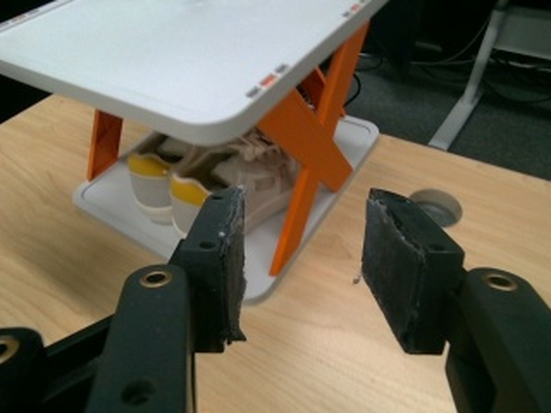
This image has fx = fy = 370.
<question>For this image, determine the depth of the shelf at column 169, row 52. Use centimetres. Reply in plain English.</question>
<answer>23.0 centimetres.</answer>
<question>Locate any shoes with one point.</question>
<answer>column 195, row 184</answer>
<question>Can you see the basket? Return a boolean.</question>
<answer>False</answer>
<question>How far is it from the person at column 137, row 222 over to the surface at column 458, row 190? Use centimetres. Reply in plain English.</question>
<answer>This photo doesn't show any person.</answer>
